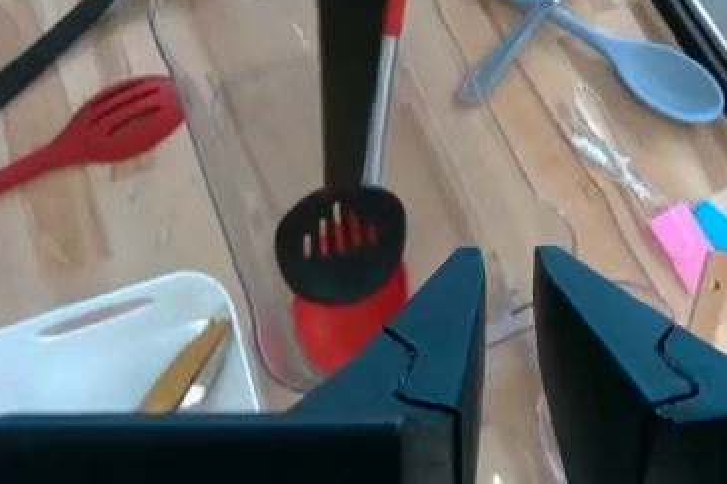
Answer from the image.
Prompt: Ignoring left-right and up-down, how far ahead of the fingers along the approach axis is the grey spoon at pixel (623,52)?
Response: 40.2 centimeters

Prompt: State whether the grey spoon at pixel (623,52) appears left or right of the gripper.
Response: right

